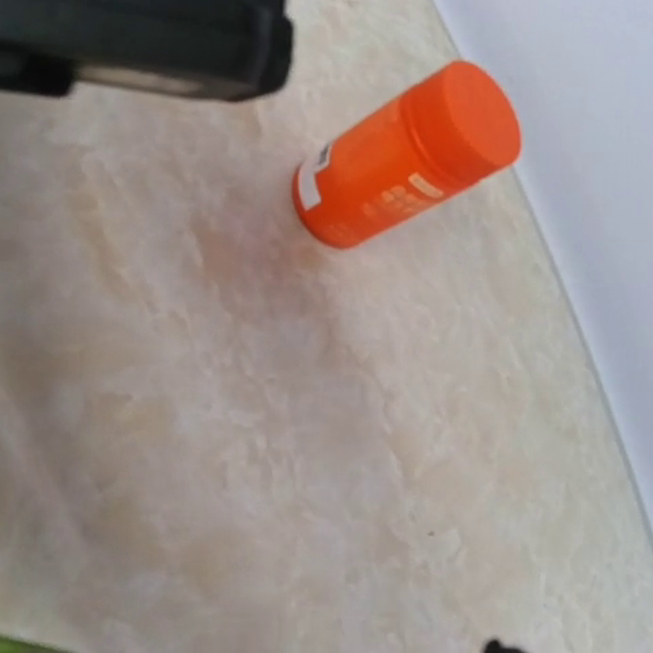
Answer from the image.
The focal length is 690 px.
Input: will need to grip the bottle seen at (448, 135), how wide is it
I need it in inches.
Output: 2.0 inches.
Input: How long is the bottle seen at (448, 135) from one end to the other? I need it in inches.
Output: 4.5 inches.
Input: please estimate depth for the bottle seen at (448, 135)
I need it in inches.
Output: 10.6 inches.
